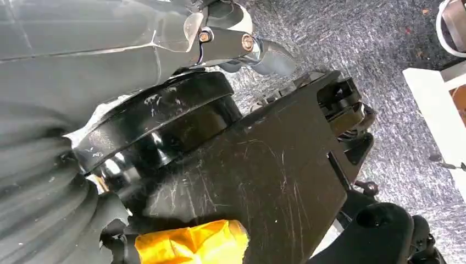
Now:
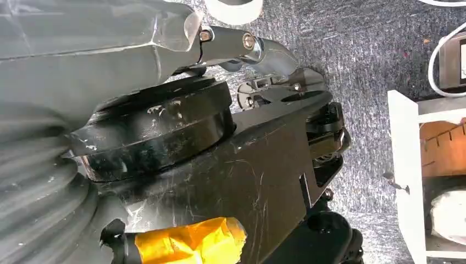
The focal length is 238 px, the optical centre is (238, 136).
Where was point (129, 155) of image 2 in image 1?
[136, 152]
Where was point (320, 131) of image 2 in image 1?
[337, 110]
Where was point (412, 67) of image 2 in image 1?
[420, 41]
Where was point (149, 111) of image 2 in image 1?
[146, 101]
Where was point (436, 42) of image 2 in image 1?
[436, 8]
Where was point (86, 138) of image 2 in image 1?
[91, 145]
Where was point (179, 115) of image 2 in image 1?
[178, 101]
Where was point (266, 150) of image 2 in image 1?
[280, 128]
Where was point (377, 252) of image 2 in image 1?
[457, 254]
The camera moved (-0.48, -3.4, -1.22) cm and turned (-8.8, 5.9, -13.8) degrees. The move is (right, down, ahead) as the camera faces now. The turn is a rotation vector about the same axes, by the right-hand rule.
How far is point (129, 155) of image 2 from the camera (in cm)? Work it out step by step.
Match in image 1: (136, 152)
Lens distortion: small
Corrected for the turn = (136, 152) rotated by (8.8, -5.9, 13.8) degrees = (108, 86)
Disparity in y = 86 - 155 = -69 px
Pixels from centre = 86 - 136 = -50 px
Depth = (focal length * move down - pixels from centre * move ahead) / disparity = (238 * (-3.4) - (-50) * (-1.22)) / (-69) = (-809.2 - 61) / (-69) = -870.2 / (-69) = 12.6 cm
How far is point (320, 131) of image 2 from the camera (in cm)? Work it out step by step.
Match in image 1: (337, 110)
Lens distortion: small
Corrected for the turn = (337, 110) rotated by (8.8, -5.9, 13.8) degrees = (319, 96)
Disparity in y = 96 - 131 = -35 px
Pixels from centre = 96 - 136 = -40 px
Depth = (focal length * move down - pixels from centre * move ahead) / disparity = (238 * (-3.4) - (-40) * (-1.22)) / (-35) = (-809.2 - 48.8) / (-35) = -858 / (-35) = 24.5 cm
